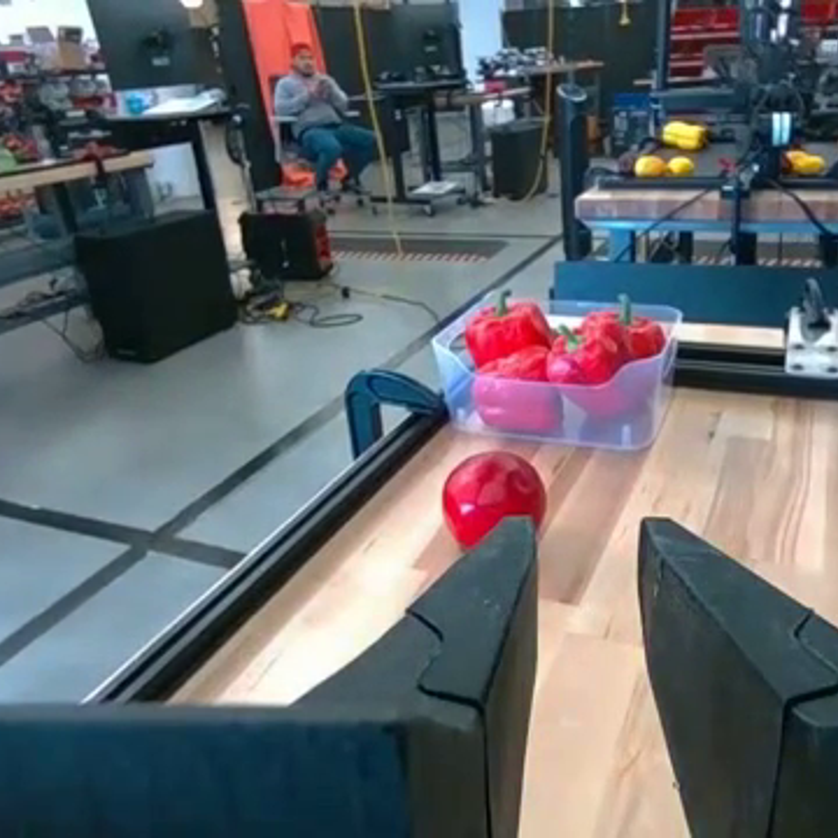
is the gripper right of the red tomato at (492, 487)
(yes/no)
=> yes
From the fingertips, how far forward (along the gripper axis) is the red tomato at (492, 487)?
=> 0.337m more.
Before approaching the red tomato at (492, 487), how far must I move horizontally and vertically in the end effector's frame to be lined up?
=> It's 0.033m to the left and 0.143m down.
